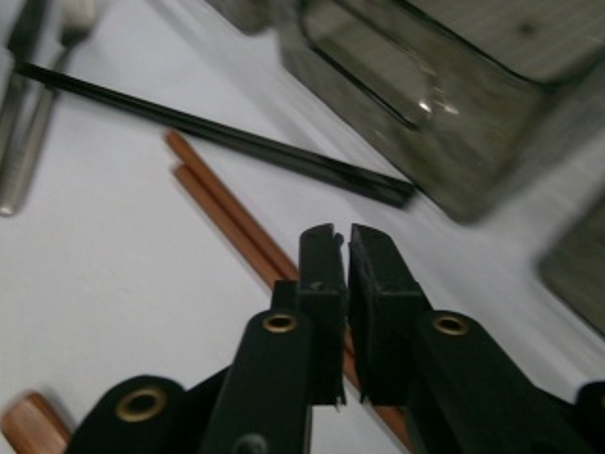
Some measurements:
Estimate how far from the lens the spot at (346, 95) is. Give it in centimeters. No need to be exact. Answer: 19 centimeters
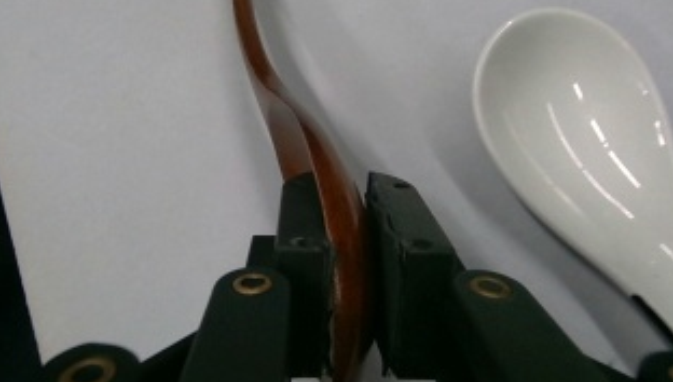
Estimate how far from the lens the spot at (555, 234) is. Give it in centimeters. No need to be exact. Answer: 12 centimeters
